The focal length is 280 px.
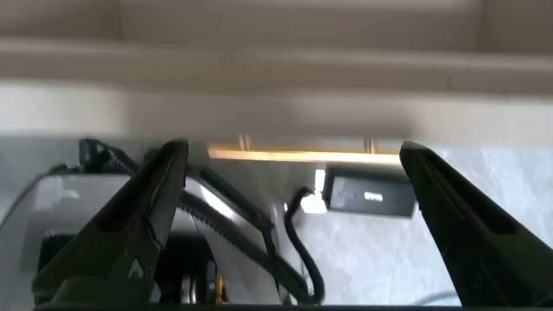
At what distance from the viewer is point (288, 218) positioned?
2.228ft

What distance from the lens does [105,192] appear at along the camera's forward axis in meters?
0.39

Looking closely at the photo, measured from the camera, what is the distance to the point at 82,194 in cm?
38.6

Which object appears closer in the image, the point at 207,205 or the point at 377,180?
the point at 207,205

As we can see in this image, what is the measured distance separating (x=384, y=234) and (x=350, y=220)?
3.87 inches

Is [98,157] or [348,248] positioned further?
[348,248]

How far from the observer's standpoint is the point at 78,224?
0.40 metres

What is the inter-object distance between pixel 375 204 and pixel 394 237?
126mm

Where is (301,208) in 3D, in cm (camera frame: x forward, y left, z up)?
(67.2, -6.3, -12.6)

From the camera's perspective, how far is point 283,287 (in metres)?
0.46

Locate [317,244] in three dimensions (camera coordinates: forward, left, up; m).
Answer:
(0.706, -0.105, -0.224)

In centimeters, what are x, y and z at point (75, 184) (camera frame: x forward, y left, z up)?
(38.1, 27.0, -3.9)

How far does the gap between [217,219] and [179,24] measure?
9.84 inches

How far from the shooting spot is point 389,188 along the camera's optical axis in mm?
636

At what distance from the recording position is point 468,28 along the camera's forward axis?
0.770ft

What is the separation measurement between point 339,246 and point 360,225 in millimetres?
78

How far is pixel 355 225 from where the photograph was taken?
69.1cm

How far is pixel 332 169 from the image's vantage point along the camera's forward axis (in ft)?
2.07

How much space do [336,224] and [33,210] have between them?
0.58 metres

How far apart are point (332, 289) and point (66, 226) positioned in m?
0.63
